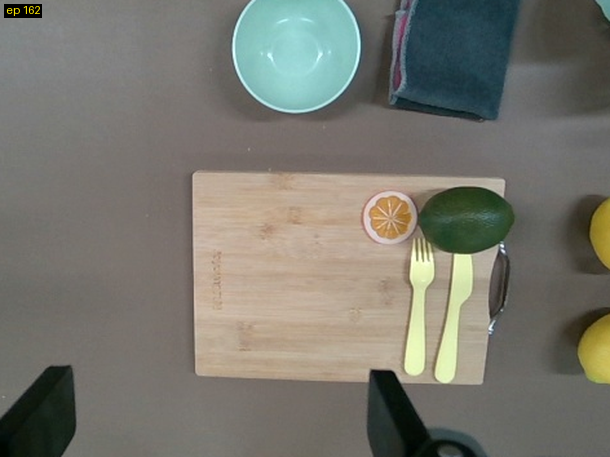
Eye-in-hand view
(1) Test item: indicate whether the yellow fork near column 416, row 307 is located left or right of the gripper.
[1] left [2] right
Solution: [2]
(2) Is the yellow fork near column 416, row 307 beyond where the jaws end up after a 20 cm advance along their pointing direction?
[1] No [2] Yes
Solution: [2]
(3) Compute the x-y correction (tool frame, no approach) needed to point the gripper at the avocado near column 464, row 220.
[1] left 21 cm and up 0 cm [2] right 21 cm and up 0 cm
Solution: [2]
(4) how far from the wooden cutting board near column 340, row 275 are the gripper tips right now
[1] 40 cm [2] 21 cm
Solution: [1]
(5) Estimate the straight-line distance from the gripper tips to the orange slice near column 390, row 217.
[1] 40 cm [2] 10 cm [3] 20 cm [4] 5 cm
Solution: [1]
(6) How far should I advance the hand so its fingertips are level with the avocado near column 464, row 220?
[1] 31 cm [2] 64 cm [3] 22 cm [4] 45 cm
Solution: [1]
